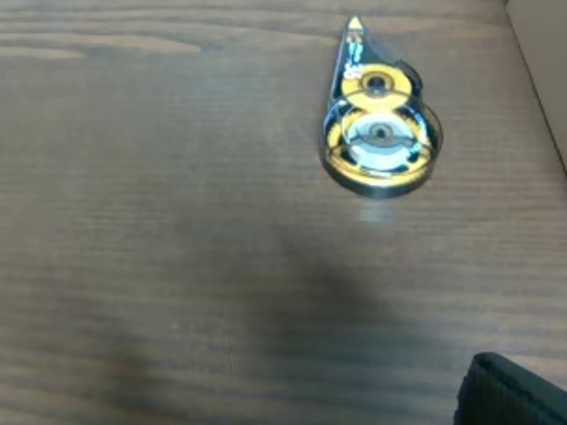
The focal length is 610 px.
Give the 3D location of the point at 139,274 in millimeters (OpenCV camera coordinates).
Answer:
(-55, 24, 230)

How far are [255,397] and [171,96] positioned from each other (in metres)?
0.145

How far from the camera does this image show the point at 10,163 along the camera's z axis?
259 mm

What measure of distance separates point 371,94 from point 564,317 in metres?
0.108

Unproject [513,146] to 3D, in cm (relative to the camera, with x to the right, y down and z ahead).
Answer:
(9.2, -2.7, 26.7)

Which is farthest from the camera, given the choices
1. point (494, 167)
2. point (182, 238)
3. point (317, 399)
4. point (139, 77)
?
point (139, 77)

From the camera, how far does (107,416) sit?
0.201 meters

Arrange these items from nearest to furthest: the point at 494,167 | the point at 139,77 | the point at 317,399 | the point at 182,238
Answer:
the point at 317,399
the point at 182,238
the point at 494,167
the point at 139,77

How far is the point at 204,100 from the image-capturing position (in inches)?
11.04

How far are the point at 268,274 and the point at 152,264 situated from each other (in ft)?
0.146

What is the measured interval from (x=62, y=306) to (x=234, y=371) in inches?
2.72

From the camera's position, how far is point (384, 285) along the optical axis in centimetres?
23.1

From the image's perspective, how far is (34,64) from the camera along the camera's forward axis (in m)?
0.295

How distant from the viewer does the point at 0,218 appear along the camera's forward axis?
0.243m

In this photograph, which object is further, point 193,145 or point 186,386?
point 193,145

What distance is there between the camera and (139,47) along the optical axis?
300mm

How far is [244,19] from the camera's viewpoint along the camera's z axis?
312 millimetres

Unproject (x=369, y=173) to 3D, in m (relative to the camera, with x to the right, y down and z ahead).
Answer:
(0.033, -0.016, 0.249)

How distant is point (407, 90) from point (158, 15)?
0.454 feet

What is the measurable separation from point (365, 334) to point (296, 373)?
28mm

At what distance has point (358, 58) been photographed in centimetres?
28.0

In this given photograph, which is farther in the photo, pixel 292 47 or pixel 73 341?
pixel 292 47
